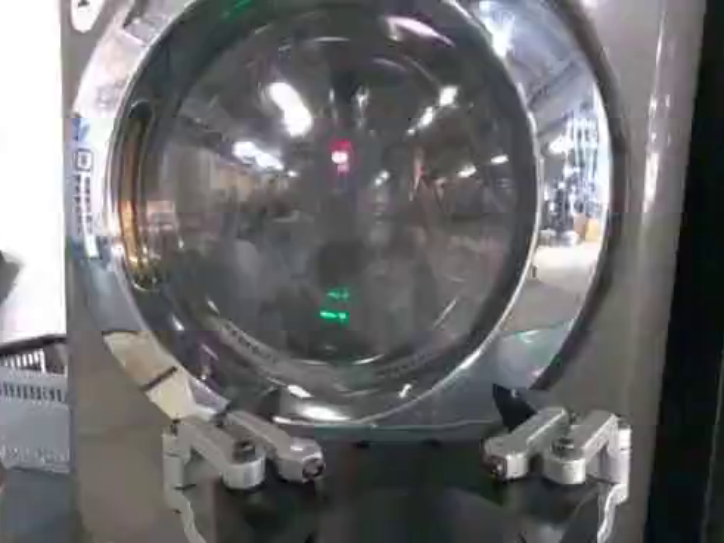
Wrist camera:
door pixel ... (x=332, y=192)
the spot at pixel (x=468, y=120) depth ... 512 mm.
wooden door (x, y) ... Not in view.
